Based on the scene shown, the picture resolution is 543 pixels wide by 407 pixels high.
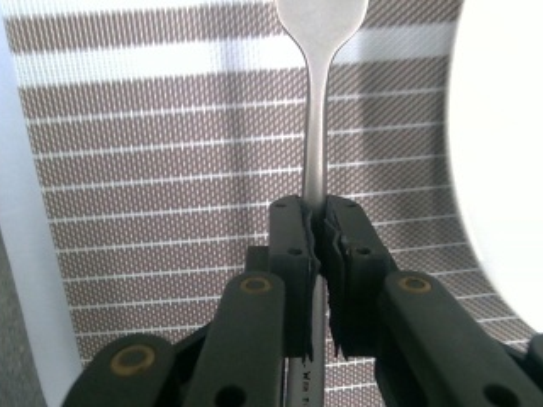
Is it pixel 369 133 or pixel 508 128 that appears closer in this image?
pixel 508 128

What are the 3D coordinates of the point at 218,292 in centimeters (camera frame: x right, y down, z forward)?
(-2.2, 3.7, 15.4)

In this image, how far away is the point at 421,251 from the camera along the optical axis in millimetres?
153

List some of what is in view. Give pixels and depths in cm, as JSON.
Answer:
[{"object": "metal fork", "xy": [314, 128], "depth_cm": 8.3}, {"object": "striped placemat", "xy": [177, 153], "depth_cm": 14.0}]

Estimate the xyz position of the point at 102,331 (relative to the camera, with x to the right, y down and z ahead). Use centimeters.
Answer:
(-7.1, 5.4, 15.6)

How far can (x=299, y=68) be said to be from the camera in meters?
0.13

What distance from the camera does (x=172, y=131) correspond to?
0.14 meters

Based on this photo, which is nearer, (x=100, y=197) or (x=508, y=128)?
(x=508, y=128)

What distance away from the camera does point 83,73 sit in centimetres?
13.2

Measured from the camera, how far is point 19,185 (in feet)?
0.46

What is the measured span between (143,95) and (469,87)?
4.28 inches

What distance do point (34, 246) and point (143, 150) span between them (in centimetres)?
5.9

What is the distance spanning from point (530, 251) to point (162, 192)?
0.14m

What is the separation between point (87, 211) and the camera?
0.14 meters

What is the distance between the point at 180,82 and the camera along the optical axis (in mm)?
134

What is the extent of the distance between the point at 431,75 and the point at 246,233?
0.306ft

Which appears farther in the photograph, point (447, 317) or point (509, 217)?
point (509, 217)

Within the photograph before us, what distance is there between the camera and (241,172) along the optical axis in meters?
0.14
